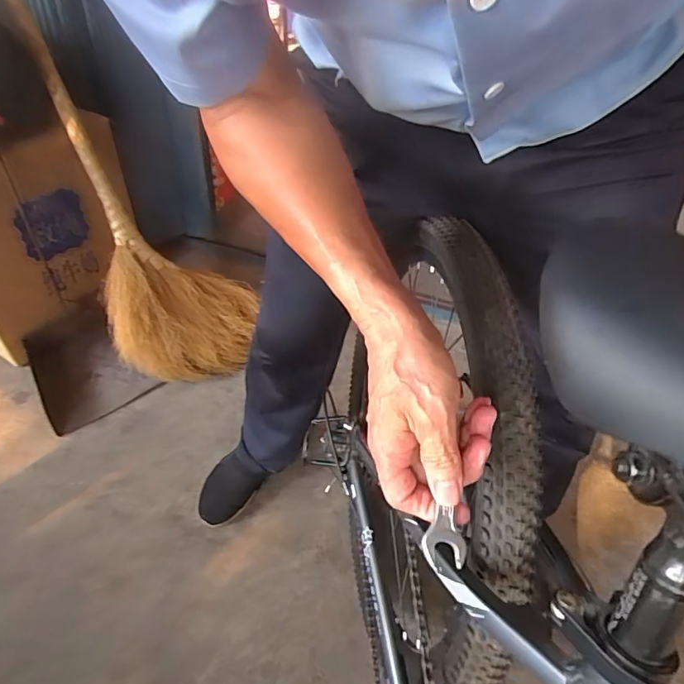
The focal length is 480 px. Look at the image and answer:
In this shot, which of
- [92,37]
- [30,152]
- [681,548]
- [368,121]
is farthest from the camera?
[92,37]

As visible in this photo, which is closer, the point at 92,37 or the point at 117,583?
the point at 117,583

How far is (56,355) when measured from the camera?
1049 millimetres

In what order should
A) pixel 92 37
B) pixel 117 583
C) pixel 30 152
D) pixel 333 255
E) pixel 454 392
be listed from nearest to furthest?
pixel 454 392 → pixel 333 255 → pixel 117 583 → pixel 30 152 → pixel 92 37

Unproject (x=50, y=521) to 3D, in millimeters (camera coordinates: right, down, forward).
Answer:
(-514, 316, 813)

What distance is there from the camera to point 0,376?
1.05 metres

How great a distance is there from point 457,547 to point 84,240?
1145mm

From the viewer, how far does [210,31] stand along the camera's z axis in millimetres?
268

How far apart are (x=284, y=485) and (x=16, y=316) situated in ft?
2.31

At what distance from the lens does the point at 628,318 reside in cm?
21.6

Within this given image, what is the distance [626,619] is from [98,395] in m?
1.07

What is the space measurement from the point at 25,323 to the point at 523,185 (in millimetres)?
1064

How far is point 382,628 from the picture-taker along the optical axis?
19.24 inches

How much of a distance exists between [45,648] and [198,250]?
105.3 centimetres

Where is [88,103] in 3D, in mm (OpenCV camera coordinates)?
(-623, -583, 1133)

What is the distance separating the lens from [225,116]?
34.2cm

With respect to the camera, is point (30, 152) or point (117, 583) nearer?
point (117, 583)

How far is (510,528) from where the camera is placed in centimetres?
36.3

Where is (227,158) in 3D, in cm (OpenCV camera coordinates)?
(-8.8, -14.0, 36.0)

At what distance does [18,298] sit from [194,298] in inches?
15.03

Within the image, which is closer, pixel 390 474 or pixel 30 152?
pixel 390 474

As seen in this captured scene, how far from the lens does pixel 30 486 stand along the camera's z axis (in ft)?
2.81

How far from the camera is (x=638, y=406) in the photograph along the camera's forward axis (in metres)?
0.20
